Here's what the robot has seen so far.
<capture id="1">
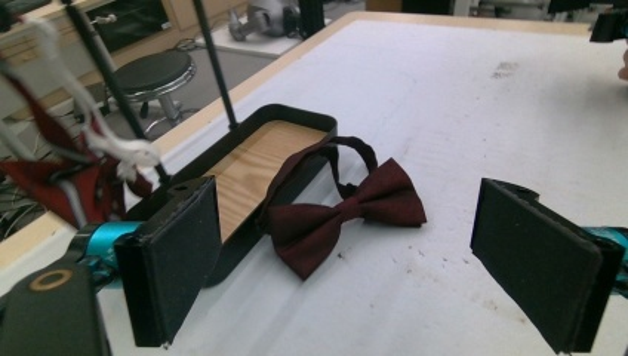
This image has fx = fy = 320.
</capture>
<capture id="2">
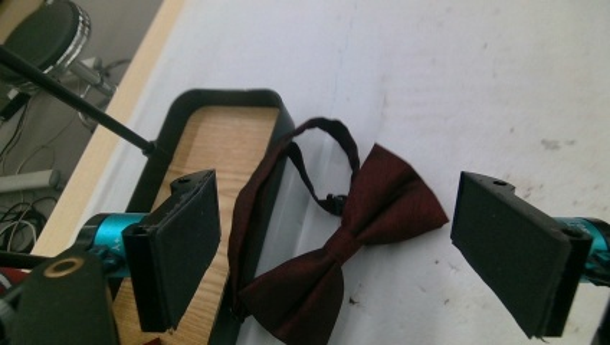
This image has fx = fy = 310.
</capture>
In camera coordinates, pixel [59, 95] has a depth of 16.9 cm.
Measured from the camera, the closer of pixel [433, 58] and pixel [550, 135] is pixel [550, 135].
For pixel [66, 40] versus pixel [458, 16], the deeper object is pixel [66, 40].
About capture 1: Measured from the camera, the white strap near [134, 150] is 20.9 cm away.
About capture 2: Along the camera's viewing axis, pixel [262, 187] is 18.1 cm out.
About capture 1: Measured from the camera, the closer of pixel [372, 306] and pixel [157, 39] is pixel [372, 306].
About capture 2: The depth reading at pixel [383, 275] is 18.1 cm.
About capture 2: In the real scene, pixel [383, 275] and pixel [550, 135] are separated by 12.9 cm, point to point.
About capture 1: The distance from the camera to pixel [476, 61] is 44.6 cm.
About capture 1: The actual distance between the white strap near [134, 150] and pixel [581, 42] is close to 58.2 cm.
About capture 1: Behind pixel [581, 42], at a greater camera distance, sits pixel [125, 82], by 66.2 cm.
